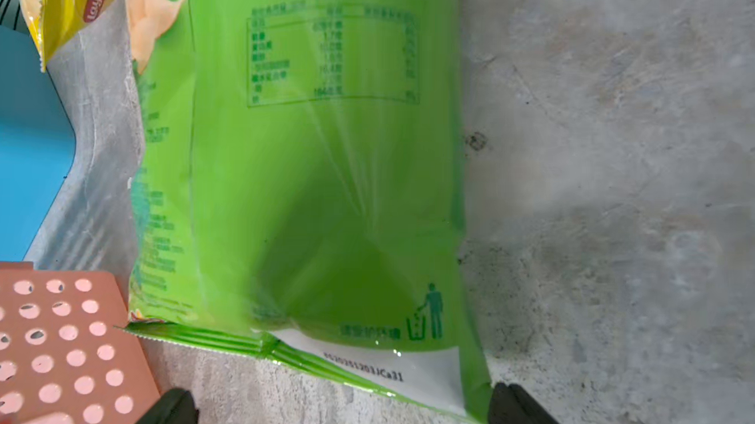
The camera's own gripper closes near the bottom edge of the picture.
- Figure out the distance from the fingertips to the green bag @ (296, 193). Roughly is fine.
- 5 cm.
